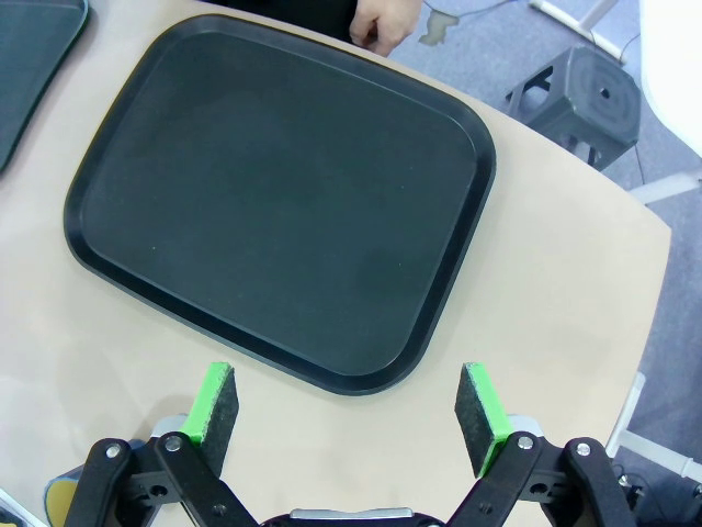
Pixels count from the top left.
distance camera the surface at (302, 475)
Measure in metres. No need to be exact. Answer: approximately 0.31 m
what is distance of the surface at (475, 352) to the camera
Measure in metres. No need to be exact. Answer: approximately 0.32 m
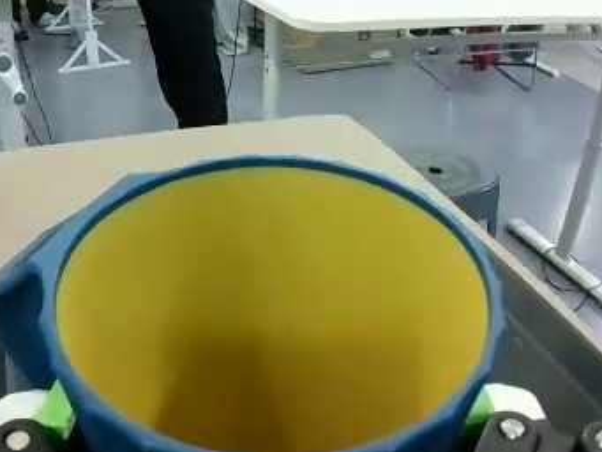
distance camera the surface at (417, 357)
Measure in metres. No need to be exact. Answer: approximately 0.13 m
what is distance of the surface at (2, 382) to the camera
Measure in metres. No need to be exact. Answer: approximately 0.25 m
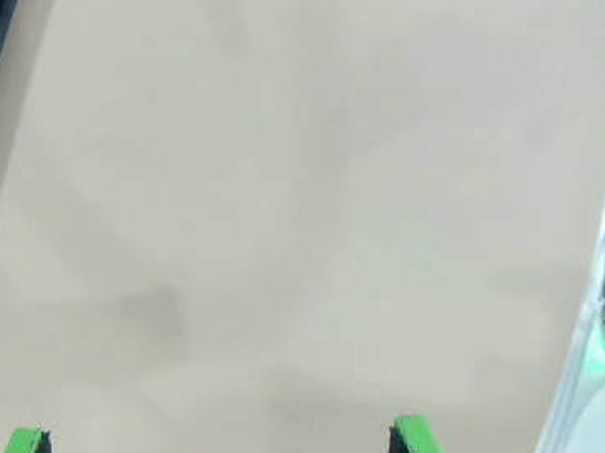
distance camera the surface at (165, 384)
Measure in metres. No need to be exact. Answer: approximately 0.25 m
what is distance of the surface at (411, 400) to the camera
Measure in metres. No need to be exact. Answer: approximately 0.28 m
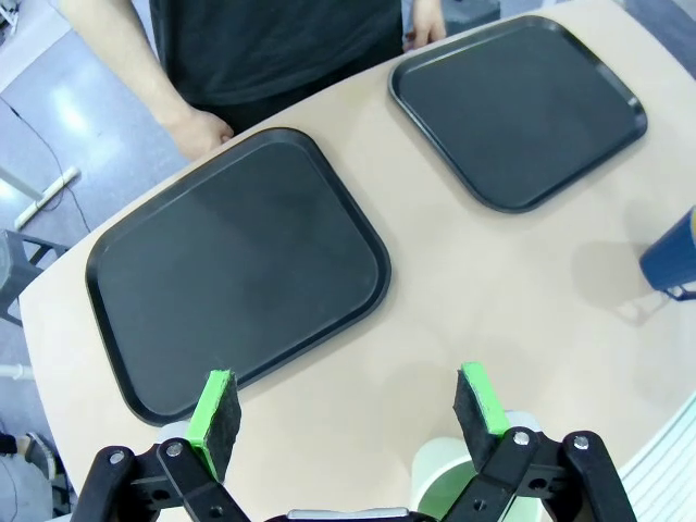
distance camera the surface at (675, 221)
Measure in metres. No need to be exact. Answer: approximately 0.40 m
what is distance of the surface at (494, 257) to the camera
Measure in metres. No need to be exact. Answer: approximately 0.41 m
